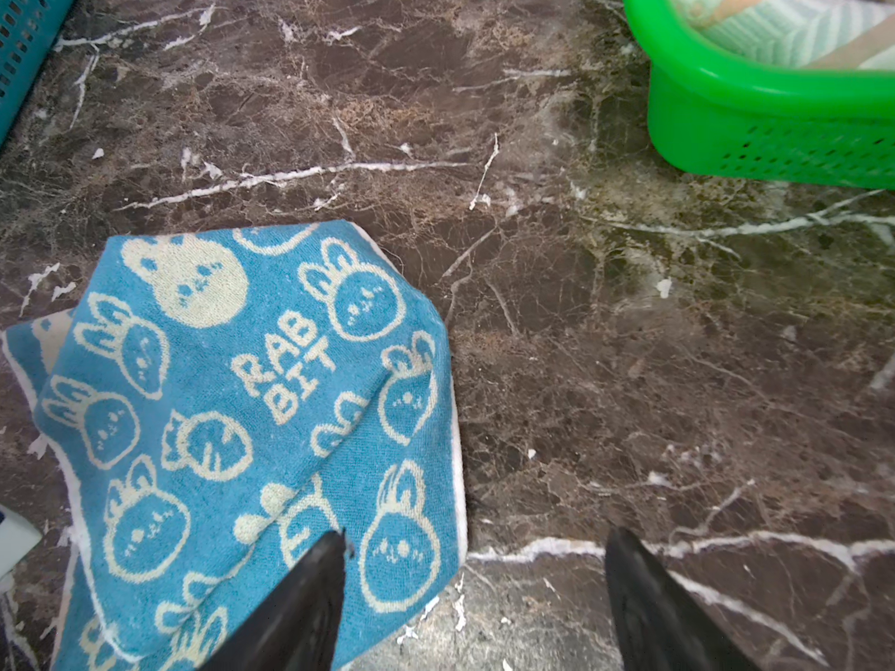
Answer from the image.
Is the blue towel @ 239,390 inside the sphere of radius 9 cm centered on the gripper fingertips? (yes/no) No.
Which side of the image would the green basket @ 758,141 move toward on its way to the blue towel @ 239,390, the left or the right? Left.
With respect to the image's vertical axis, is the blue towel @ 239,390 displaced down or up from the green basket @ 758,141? Down.
